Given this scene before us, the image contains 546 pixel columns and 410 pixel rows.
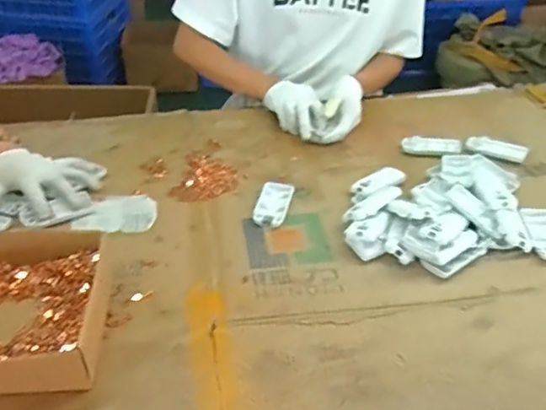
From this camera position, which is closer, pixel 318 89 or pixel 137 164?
pixel 137 164

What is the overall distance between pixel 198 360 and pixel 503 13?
2.170 m

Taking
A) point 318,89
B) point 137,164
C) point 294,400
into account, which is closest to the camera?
point 294,400

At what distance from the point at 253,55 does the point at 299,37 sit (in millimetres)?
102

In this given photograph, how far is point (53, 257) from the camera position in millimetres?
659

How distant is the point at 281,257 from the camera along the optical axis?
27.45 inches

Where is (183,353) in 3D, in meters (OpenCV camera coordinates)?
(-0.100, 0.164, 0.584)

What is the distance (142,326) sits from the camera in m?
0.607

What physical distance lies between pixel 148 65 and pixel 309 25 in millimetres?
1416

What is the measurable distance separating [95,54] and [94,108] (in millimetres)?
1054

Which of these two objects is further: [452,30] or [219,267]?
[452,30]

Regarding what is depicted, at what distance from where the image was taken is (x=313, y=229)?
739 millimetres

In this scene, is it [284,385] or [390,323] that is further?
[390,323]

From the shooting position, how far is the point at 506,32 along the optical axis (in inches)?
87.16

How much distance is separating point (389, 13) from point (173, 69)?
1471 millimetres

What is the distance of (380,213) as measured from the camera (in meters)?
0.719

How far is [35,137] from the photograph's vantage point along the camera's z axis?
2.929 ft

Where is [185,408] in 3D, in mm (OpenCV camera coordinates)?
(-89, 208, 537)

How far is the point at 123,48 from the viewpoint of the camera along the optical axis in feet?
7.252

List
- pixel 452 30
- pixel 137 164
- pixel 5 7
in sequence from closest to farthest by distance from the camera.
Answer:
pixel 137 164
pixel 5 7
pixel 452 30

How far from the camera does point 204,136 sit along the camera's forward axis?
36.50 inches

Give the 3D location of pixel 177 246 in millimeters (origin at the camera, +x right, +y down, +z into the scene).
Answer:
(-129, 56, 708)

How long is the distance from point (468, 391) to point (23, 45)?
1.973 meters
